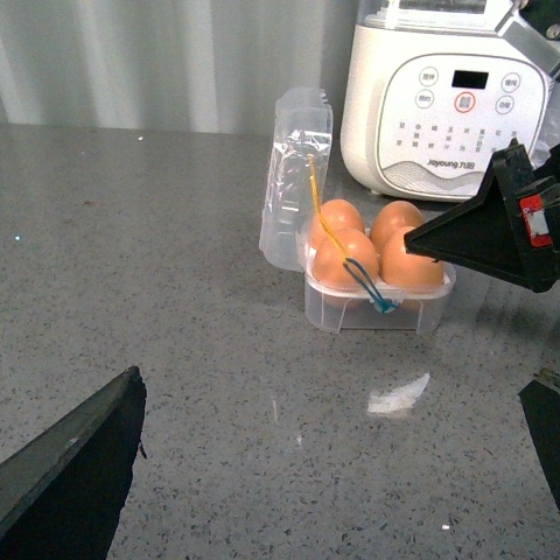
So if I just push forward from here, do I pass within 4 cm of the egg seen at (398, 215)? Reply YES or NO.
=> NO
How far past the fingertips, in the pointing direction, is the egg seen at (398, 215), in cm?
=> 24.4 cm
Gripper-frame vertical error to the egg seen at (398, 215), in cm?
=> 5.6 cm down
